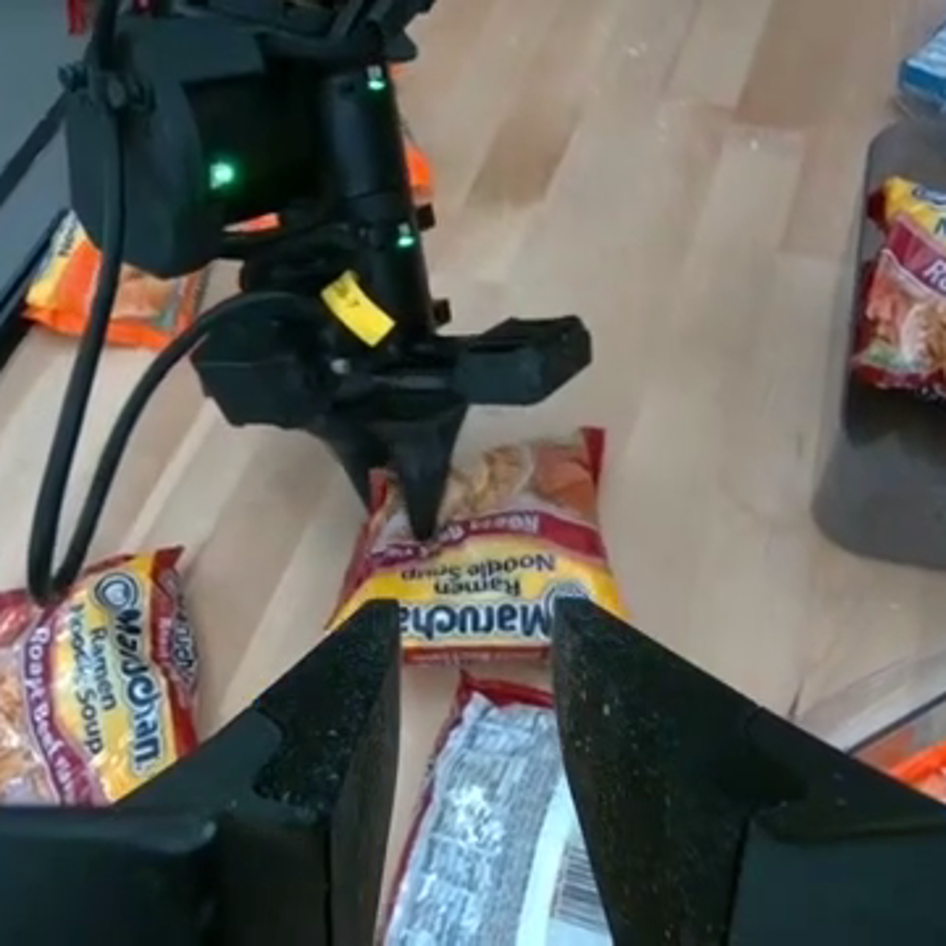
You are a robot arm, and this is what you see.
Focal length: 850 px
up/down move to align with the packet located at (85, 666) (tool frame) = down: 14.9 centimeters
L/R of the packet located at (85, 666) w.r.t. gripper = left
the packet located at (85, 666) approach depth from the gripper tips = 22.8 centimeters
